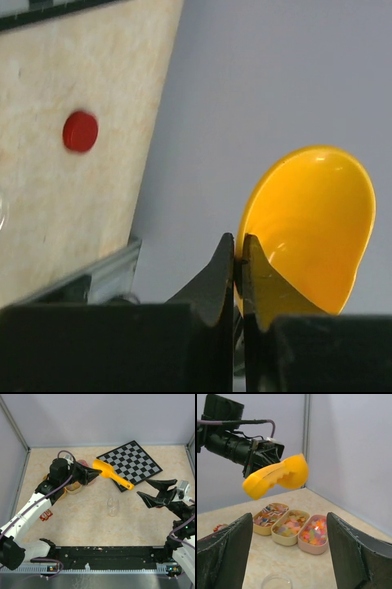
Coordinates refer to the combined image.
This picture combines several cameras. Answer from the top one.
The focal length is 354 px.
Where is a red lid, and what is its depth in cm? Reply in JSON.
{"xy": [80, 131], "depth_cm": 49.8}
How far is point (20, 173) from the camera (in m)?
0.43
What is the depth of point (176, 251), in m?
0.85
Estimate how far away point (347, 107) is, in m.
0.74
